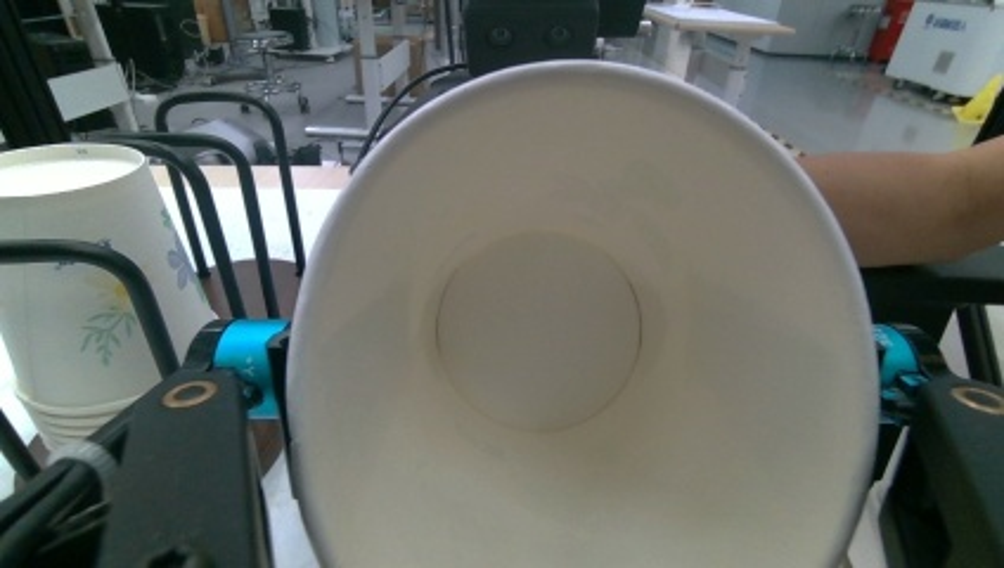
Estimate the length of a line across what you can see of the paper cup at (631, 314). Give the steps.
Actual size ~ 7.8 cm
Edge pixels: (294, 314), (865, 314)
Apparent size = 865 - 294 = 571 px
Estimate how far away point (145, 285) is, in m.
0.16
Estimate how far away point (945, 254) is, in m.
0.35
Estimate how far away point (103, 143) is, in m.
0.20
